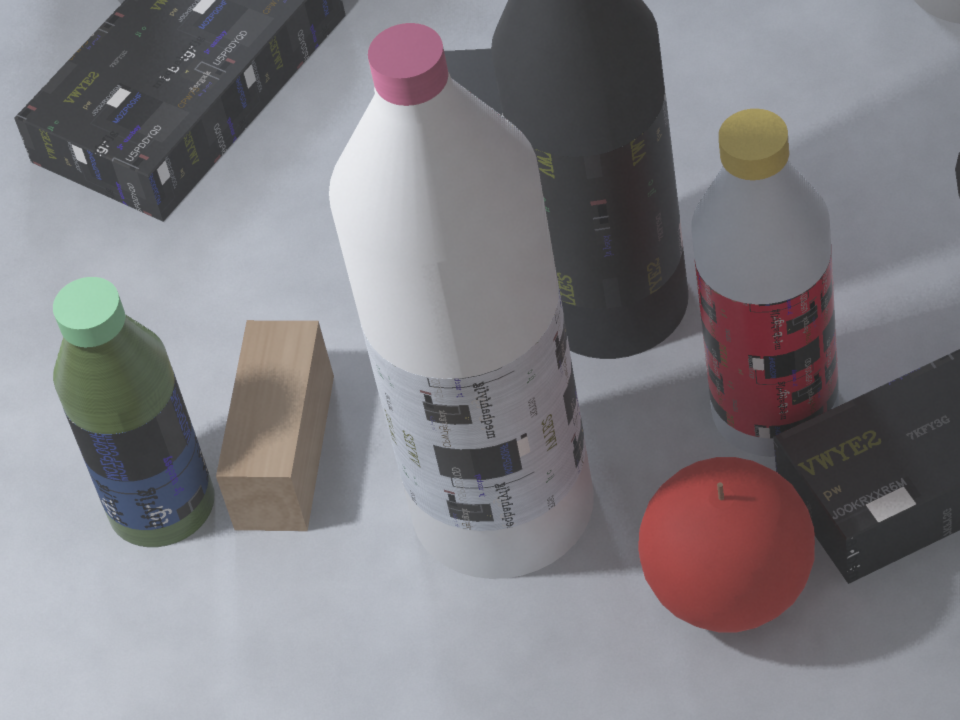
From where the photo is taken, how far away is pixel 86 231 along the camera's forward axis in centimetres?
152.2

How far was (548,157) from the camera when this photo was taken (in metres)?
1.313

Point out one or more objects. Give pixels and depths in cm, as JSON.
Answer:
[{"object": "block", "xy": [275, 426], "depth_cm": 136.9}]

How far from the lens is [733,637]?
4.321 feet

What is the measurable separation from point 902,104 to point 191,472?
425mm

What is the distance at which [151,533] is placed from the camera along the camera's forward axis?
4.530 feet

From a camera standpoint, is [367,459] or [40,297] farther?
[40,297]

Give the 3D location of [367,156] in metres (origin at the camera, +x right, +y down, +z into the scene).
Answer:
(-0.045, -0.082, 1.166)

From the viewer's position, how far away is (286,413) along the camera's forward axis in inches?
54.05

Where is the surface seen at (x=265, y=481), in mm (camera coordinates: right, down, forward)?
(-101, 57, 1354)

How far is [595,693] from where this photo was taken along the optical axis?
4.292ft

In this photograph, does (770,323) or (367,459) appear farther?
(367,459)

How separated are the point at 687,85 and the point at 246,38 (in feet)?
0.776

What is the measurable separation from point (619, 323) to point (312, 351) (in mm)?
150

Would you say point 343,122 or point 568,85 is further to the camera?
point 343,122

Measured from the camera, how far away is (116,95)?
1528 mm

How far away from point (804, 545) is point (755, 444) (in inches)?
3.92

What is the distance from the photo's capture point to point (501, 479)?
1292mm
